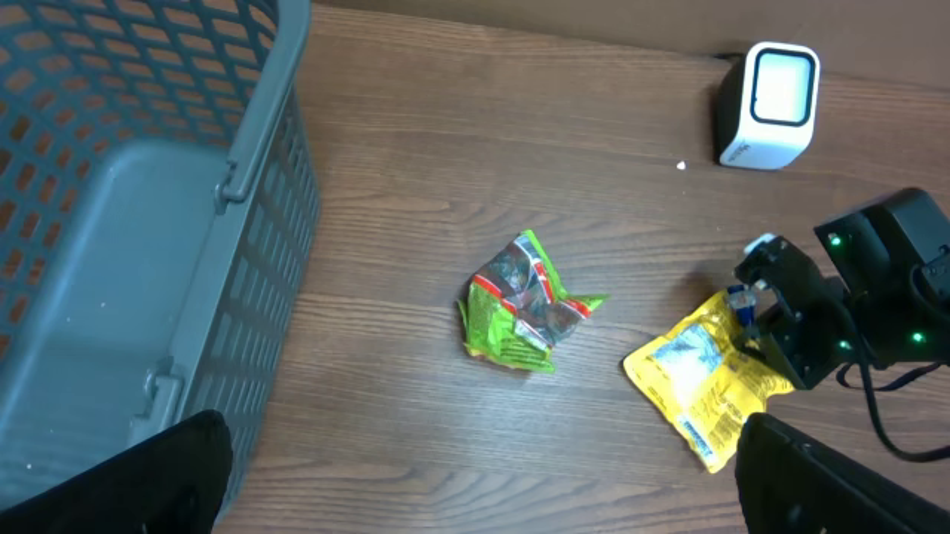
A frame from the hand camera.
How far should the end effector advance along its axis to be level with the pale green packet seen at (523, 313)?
34.3 centimetres.

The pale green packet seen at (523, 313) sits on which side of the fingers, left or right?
Right.

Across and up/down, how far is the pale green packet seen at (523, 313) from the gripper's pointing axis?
Right: 4.5 centimetres, down: 18.1 centimetres.

